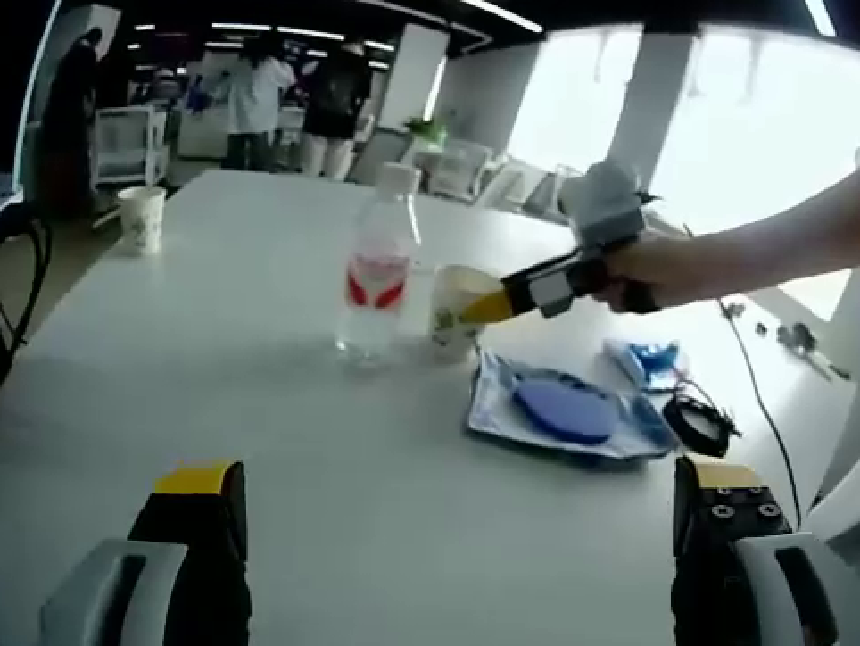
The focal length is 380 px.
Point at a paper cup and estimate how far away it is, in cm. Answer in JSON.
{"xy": [461, 284], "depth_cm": 37.2}
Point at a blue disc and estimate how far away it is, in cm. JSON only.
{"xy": [573, 413], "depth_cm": 33.2}
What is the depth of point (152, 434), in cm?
18.9
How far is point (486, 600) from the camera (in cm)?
16.6
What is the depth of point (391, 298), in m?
0.302
